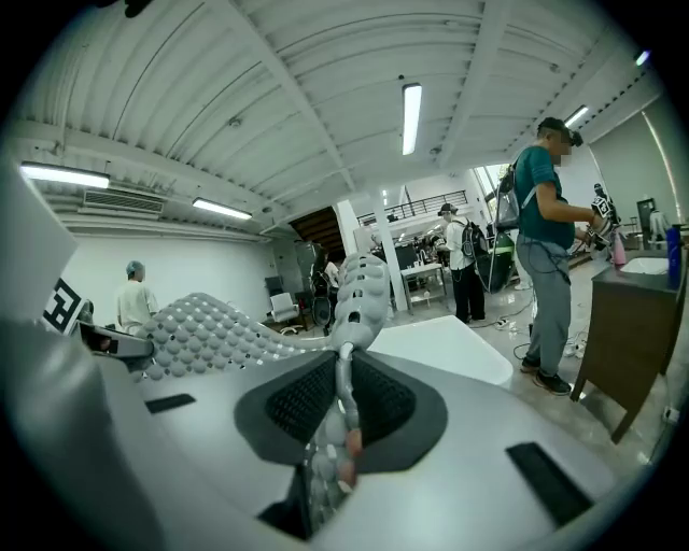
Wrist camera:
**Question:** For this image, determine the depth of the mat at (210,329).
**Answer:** Approx. 25.9 cm.

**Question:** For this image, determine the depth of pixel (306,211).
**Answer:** Approx. 345.7 cm.

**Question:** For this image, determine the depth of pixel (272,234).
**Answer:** Approx. 419.6 cm.

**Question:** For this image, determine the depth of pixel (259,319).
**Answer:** Approx. 391.6 cm.

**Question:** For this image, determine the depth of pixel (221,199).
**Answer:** Approx. 228.9 cm.

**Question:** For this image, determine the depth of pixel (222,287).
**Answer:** Approx. 306.0 cm.

